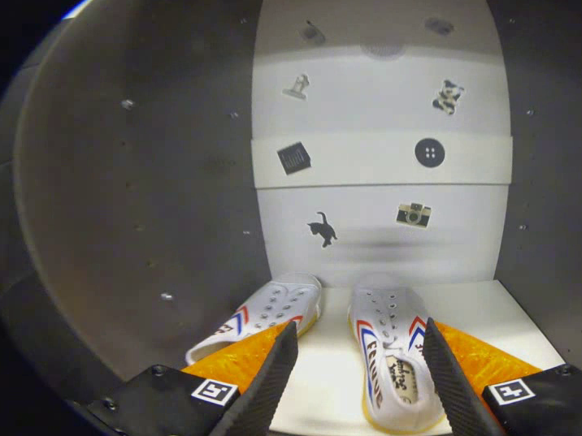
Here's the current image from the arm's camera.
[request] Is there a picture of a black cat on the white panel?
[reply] Yes, there is.
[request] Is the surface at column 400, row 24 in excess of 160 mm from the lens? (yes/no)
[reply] Yes
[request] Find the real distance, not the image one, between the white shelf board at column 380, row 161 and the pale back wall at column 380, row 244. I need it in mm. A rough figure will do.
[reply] 128 mm
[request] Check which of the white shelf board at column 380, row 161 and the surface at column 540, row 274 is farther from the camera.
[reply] The white shelf board at column 380, row 161
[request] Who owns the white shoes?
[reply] The photo doesn't show who owns the shoes, so I can't tell.
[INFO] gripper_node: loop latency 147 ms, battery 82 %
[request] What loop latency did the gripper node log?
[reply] The gripper node logged a loop latency of 147 ms.
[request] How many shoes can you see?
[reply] Two shoes.
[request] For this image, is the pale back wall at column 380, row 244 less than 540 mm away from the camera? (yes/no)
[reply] Yes
